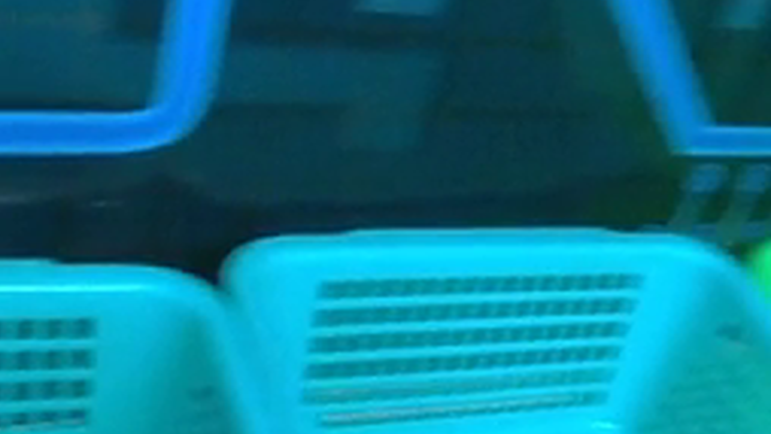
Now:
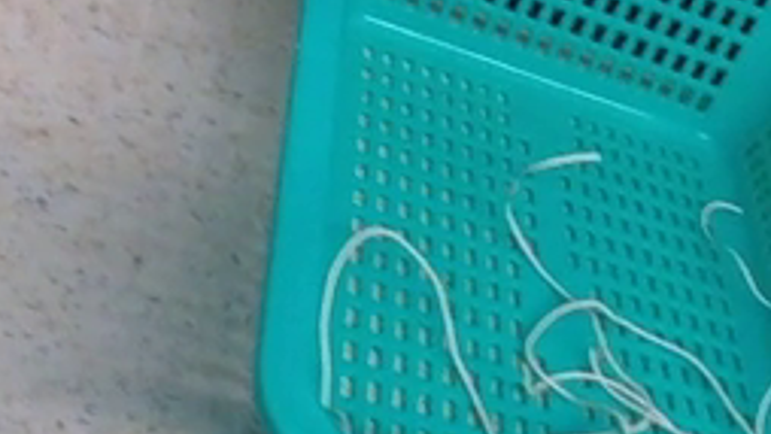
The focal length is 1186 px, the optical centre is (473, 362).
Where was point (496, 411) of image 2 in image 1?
out of view
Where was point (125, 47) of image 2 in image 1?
out of view
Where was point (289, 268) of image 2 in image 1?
out of view
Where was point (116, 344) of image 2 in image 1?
out of view
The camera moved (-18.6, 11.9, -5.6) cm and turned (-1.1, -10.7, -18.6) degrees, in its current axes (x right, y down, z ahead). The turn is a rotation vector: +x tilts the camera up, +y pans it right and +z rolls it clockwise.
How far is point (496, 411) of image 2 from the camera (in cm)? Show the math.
Match in image 1: out of view, so can't triangulate
Depth ~ 40.6 cm
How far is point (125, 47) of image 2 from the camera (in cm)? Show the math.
Match in image 1: out of view, so can't triangulate
Depth ~ 45.0 cm
